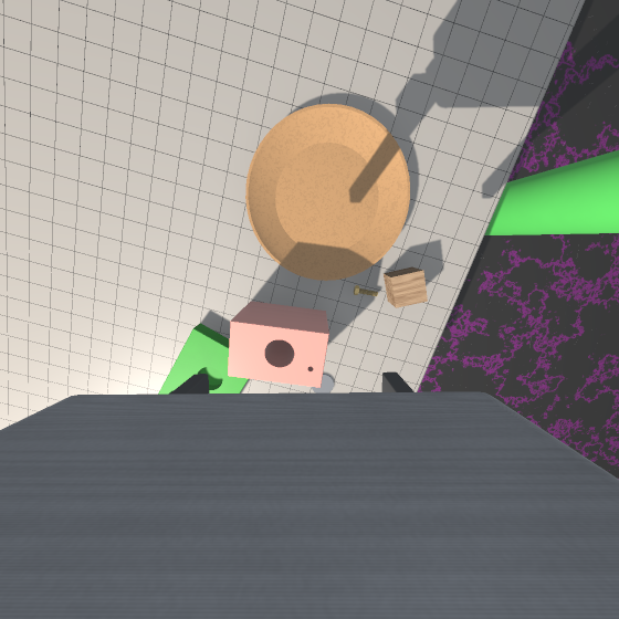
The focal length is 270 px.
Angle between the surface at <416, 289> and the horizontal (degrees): 0°
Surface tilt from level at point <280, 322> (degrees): 89°
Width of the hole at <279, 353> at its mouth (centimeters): 2.2 cm
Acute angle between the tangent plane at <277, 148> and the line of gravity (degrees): 66°
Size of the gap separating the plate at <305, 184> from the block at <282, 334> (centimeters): 3.0 cm
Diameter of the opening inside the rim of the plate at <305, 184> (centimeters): 12.8 cm
